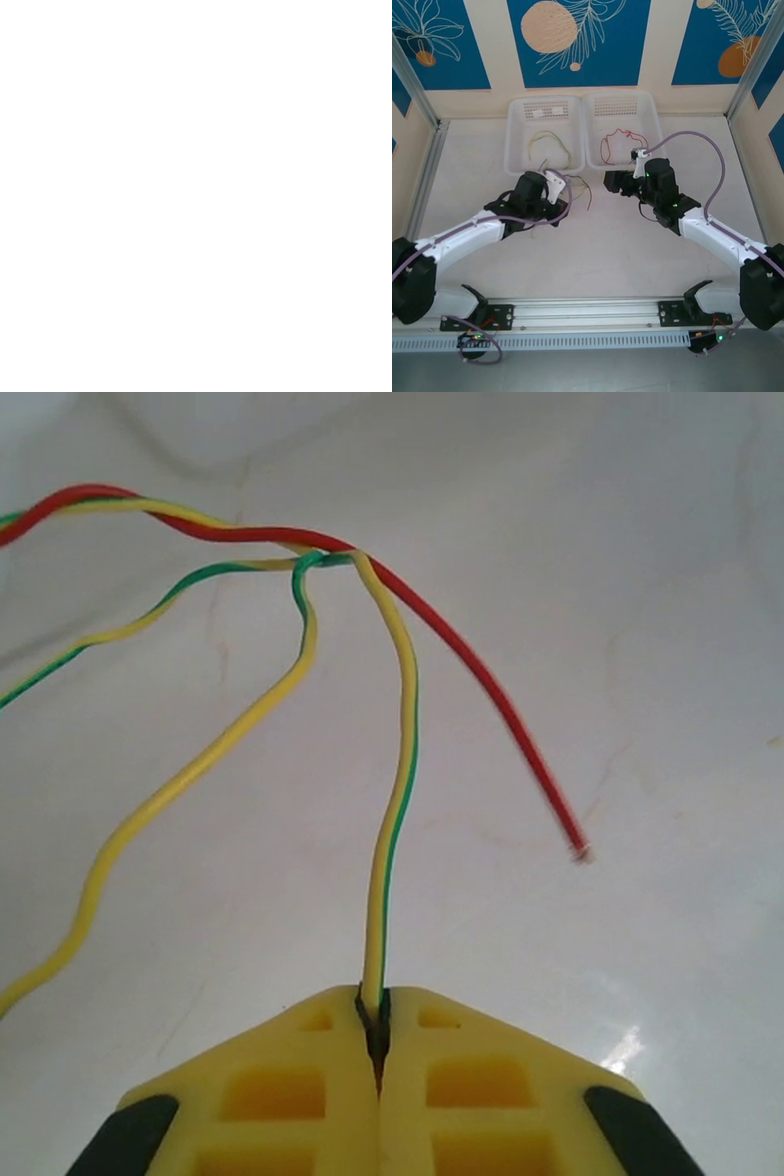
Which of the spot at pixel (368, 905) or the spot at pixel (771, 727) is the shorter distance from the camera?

the spot at pixel (368, 905)

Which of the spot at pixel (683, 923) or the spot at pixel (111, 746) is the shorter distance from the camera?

the spot at pixel (111, 746)

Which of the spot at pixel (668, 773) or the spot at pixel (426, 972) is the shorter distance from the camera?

the spot at pixel (426, 972)

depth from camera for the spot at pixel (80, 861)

7.7 inches

